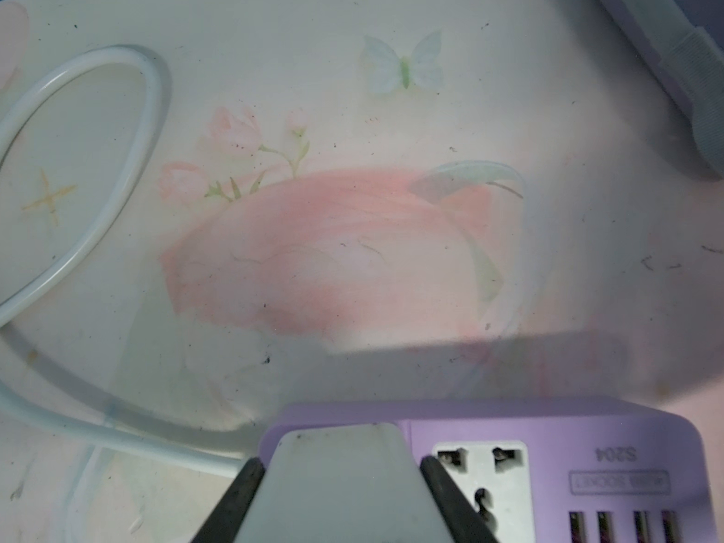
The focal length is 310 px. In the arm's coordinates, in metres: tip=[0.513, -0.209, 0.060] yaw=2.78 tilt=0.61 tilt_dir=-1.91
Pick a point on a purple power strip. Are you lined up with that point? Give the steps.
Purple power strip: pixel (615, 455)
Where the gripper would land if lowered vertically: (342, 461)
Gap right in the picture ≈ 0.096 m
Gap up in the picture ≈ -0.004 m
Picture right, in the arm's axes = (cos(yaw), sin(yaw)) = (cos(2.78), sin(2.78)) = (-0.935, 0.354)
Picture up, in the arm's axes = (-sin(yaw), cos(yaw)) = (-0.354, -0.935)
Move = gap right · picture right + gap up · picture up = 0.096 · (-0.935, 0.354) + (-0.004) · (-0.354, -0.935) = (-0.088, 0.038) m
Goal = tip + move = (0.513, -0.209) + (-0.088, 0.038) = (0.425, -0.171) m
Distance to move = √((-0.088)² + 0.038²) = 0.096 m
Lined up (within 0.02 m)? 0.096 ≥ 0.02, so no
